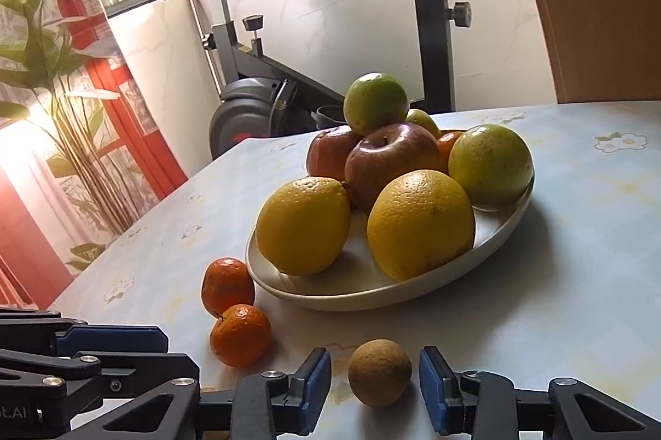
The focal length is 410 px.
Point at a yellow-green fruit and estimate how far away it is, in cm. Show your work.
Location: (303, 224)
Edges: (302, 178), (302, 275)
Size in pixels = 275 − 178 = 97 px
Real size ≈ 5.6 cm
Distance from the camera = focal length × real size / size in pixels = 410 × 5.6 / 97 = 23.7 cm
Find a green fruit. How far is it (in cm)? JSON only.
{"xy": [376, 101], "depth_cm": 25.8}
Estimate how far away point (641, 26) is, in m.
0.302
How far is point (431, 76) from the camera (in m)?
0.769
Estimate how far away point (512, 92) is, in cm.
98.3
